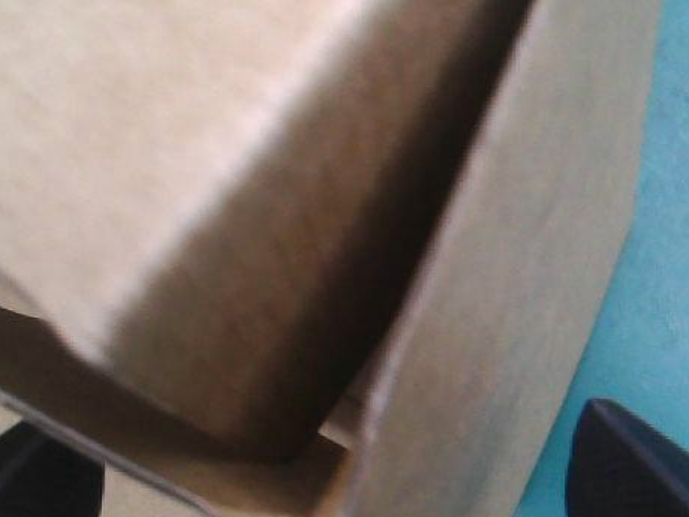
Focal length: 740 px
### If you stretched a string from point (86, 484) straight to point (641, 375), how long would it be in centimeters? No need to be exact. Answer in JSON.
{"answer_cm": 18}

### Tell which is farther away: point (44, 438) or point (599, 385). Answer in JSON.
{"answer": "point (599, 385)"}

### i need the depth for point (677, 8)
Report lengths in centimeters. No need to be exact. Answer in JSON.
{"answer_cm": 25}

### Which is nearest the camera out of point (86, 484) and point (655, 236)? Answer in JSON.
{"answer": "point (86, 484)"}

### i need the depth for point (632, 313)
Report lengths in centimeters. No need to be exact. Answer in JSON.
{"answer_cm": 24}

